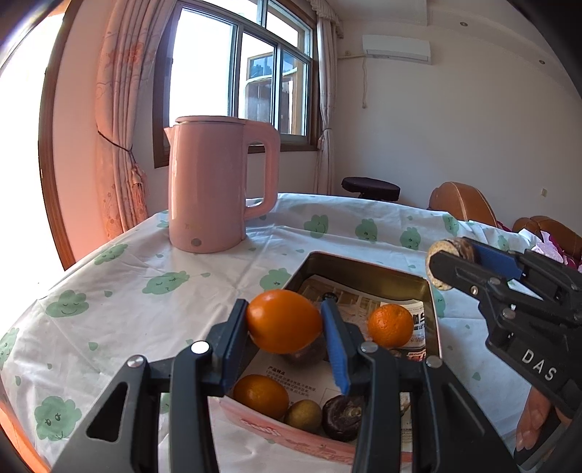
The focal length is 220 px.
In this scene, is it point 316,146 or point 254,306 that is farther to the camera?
point 316,146

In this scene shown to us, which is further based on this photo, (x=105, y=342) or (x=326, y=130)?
(x=326, y=130)

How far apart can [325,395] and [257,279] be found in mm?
171

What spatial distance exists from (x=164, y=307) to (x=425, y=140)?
2641mm

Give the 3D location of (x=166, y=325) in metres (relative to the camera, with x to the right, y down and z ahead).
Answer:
(-0.124, 0.080, 0.201)

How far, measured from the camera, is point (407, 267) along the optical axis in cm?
32.0

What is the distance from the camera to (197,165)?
0.291m

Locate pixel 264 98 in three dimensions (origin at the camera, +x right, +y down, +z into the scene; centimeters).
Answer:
(-16.2, -120.8, 149.0)

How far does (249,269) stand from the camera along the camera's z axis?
305mm

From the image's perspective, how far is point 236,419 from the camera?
0.367ft

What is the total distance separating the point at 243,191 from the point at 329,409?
0.327 m

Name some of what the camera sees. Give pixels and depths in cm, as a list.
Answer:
- tall pink kettle (215, 186): 31.3 cm
- small greenish fruit (303, 416): 11.1 cm
- cloud-print tablecloth (164, 284): 26.1 cm
- open tin (364, 267): 24.7 cm

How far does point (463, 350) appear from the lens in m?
0.166

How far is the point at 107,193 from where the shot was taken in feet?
2.054

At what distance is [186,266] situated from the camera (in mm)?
301

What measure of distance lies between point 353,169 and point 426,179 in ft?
2.838

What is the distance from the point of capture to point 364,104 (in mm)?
2008

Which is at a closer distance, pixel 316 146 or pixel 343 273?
pixel 343 273
